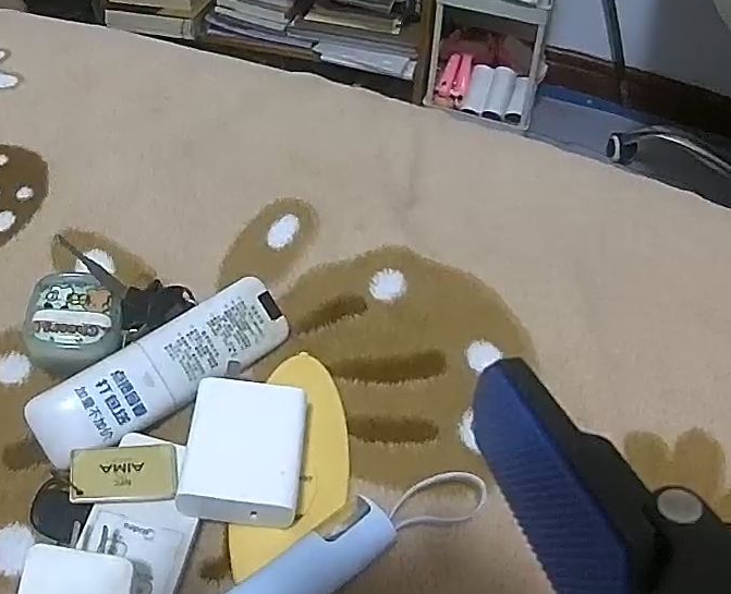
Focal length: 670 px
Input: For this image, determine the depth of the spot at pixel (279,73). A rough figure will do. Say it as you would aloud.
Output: Five hundred thirty-seven millimetres
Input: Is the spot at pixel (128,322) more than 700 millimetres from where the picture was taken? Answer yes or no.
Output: No
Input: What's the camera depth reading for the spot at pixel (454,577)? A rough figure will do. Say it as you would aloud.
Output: Two hundred eighty millimetres
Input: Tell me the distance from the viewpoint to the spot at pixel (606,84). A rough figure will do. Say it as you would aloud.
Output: One thousand two hundred ninety-four millimetres
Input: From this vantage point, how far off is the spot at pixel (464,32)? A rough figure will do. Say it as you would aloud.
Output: One thousand one hundred fifty-four millimetres
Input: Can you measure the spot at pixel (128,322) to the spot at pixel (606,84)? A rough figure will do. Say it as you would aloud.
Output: One thousand two hundred twenty-seven millimetres
